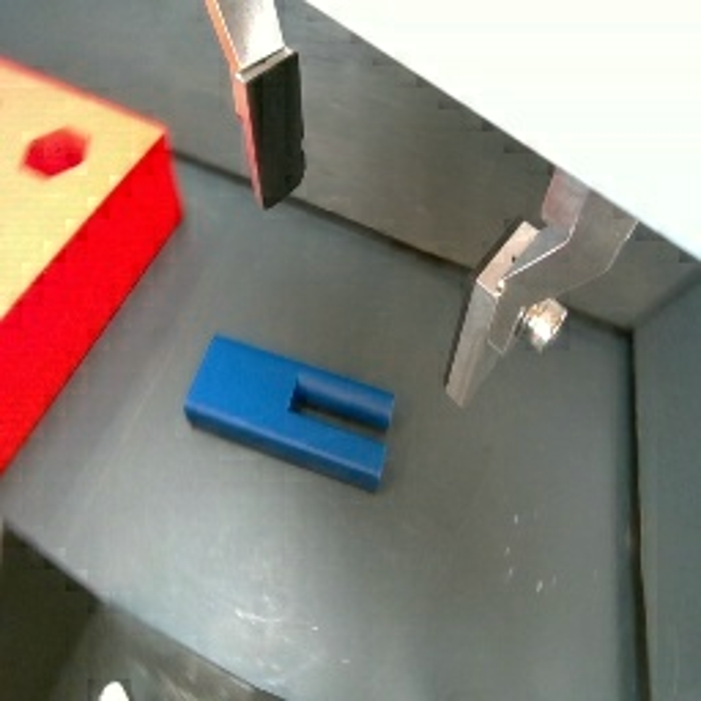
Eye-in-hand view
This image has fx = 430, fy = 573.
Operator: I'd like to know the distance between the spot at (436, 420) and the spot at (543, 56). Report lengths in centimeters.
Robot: ~17.8 cm.
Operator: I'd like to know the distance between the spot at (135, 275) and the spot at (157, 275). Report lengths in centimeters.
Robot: ~1.3 cm.
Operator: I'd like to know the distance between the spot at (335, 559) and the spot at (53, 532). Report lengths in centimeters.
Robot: ~12.9 cm.
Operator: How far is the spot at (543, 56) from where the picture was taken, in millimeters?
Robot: ~64 mm.
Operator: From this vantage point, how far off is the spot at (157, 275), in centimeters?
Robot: ~26.6 cm.
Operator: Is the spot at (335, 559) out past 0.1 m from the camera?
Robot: Yes.
